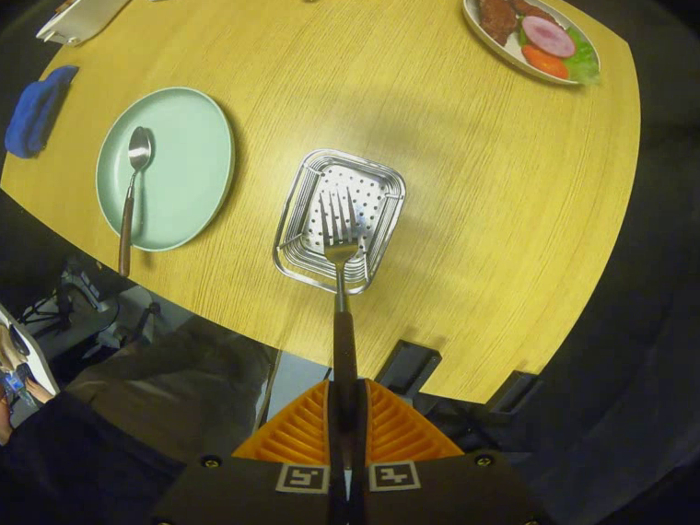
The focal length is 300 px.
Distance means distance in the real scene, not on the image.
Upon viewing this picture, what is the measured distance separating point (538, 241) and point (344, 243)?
22.2 cm

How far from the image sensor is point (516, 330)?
0.322 m

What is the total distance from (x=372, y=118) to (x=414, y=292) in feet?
0.702

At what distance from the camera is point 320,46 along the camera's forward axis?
252 mm

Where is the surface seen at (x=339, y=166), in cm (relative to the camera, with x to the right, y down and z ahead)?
(-1.0, -10.7, 27.9)

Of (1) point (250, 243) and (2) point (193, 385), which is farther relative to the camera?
(2) point (193, 385)

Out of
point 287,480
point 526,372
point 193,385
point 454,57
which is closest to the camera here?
point 287,480

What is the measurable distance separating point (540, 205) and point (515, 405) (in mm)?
319

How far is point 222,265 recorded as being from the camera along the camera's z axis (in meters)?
0.327

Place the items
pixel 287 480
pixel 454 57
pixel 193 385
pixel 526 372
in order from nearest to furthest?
pixel 287 480 → pixel 454 57 → pixel 526 372 → pixel 193 385

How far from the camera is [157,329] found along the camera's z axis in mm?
1451

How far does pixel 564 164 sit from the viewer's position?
264mm

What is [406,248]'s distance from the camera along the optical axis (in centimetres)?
30.6

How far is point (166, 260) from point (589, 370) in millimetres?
591

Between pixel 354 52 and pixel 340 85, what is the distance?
0.053 metres

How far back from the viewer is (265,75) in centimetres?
26.5

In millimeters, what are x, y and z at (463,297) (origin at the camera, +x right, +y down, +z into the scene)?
(126, 45, 315)

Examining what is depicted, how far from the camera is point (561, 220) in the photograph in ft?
0.925

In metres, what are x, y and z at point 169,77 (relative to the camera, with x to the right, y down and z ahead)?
(-0.230, -0.275, 0.264)

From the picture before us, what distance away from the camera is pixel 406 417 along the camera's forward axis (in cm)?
10.2

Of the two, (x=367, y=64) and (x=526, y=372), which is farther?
(x=526, y=372)

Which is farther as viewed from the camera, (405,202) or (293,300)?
(293,300)

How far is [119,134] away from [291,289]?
0.323m
